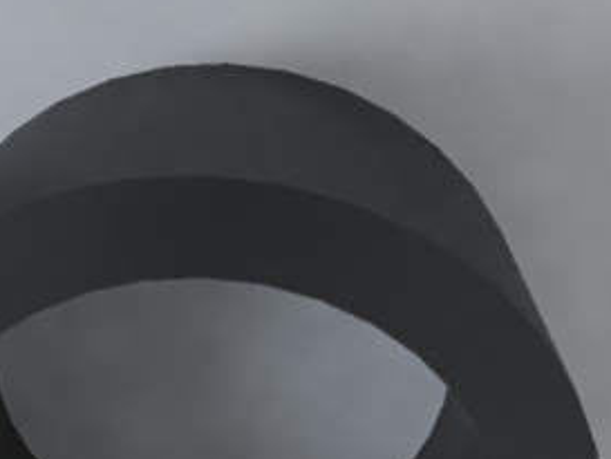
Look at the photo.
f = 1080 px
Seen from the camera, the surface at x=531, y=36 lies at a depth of 15.8 centimeters.
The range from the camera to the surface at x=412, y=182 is 13.4 centimeters.
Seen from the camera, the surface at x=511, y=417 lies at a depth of 12.6 centimeters.
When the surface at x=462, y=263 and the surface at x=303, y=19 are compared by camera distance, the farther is the surface at x=303, y=19.
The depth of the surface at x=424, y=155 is 15.1 centimeters.
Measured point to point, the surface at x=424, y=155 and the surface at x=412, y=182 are 1.9 centimeters apart.
